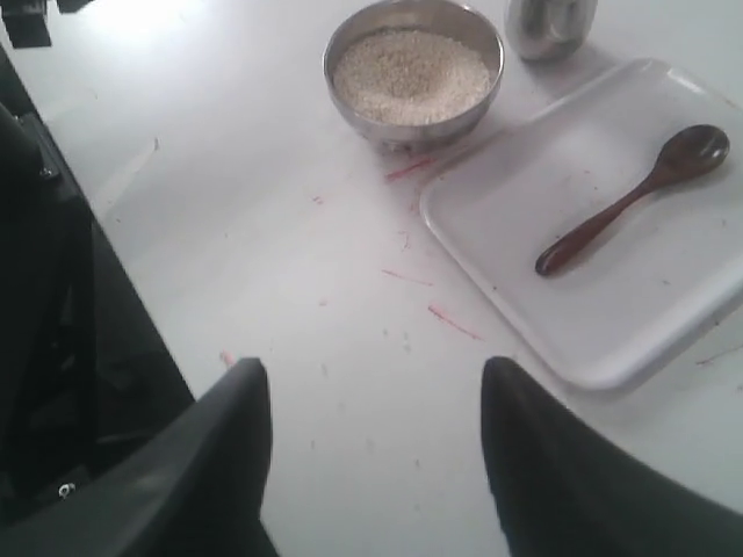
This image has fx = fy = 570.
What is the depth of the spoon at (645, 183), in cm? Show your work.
Actual span ≈ 16.4 cm
Edge pixels: (552, 245), (724, 132)
Apparent span = √((724 − 552)² + (245 − 132)²) = 206 px
Depth = focal length × actual span / apparent span = 570 × 16.4 / 206 = 45.4 cm
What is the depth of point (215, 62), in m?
0.57
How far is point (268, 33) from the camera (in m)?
0.58
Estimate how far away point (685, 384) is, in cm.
37.9
